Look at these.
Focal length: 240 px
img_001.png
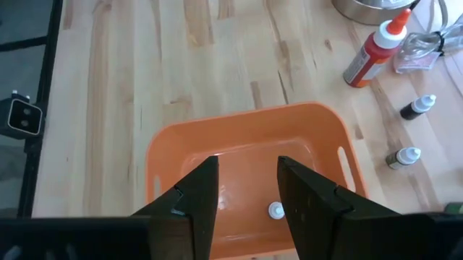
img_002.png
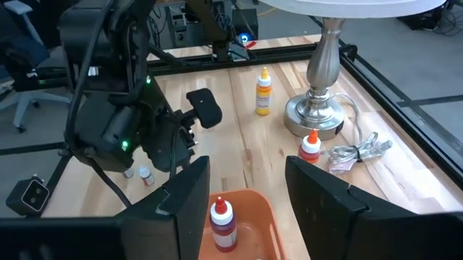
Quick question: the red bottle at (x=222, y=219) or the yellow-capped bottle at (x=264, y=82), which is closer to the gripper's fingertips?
The red bottle.
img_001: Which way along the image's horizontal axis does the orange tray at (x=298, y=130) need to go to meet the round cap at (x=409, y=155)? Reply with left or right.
Right.
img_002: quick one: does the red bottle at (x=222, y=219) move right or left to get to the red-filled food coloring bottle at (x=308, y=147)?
Right.
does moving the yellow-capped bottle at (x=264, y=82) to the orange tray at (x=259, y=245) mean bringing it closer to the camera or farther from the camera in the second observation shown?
Closer.
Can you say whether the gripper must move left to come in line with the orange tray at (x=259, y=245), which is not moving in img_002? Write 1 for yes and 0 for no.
0
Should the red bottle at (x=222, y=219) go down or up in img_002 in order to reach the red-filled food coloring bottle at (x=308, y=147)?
Up.
